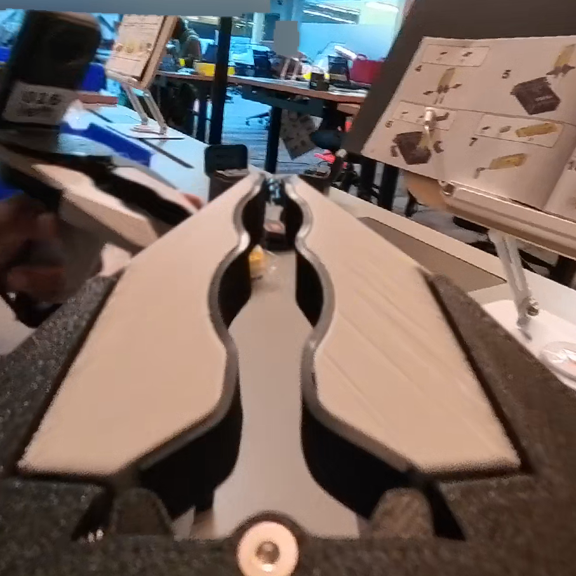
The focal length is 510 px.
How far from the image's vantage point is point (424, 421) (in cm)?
7.3

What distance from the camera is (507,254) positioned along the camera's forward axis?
0.44 m

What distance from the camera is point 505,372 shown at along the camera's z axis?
0.261 ft

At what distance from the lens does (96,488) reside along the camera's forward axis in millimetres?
65
